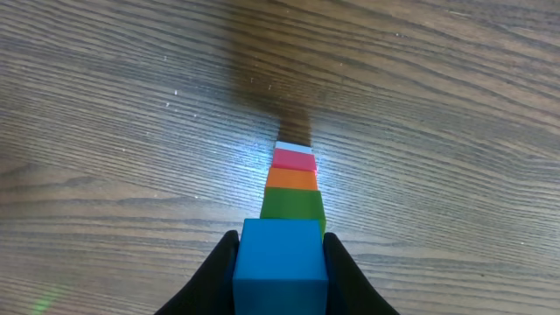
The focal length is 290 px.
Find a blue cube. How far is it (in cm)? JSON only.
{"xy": [281, 280], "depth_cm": 8.0}
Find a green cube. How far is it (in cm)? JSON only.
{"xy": [289, 204], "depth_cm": 12.6}
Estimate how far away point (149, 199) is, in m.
0.227
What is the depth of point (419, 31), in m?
0.180
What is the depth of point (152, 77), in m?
0.196
